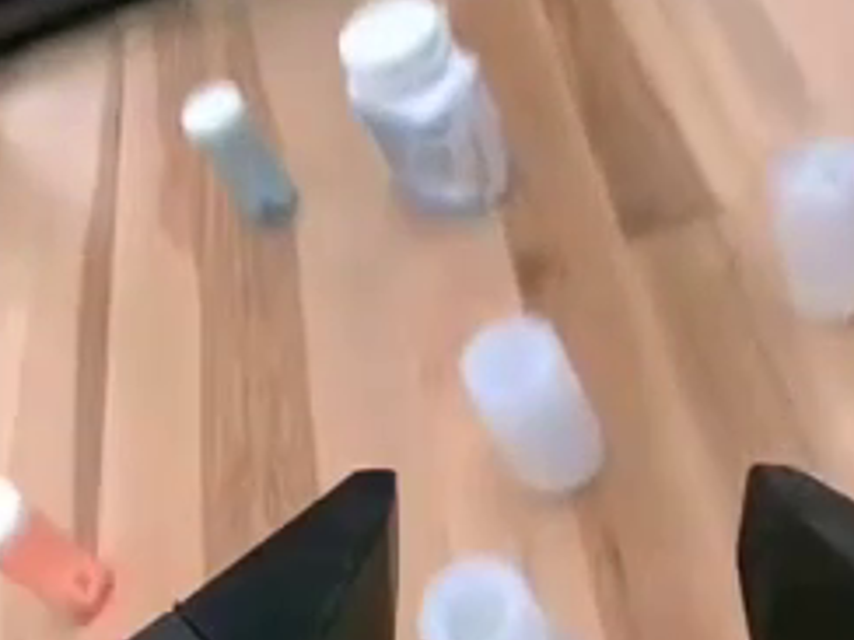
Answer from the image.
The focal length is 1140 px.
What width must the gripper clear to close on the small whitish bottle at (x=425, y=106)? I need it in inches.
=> Best guess: 1.8 in.
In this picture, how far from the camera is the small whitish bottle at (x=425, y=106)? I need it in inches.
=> 16.6 in, roughly.
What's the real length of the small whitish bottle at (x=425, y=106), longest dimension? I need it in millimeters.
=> I'd say 94 mm.
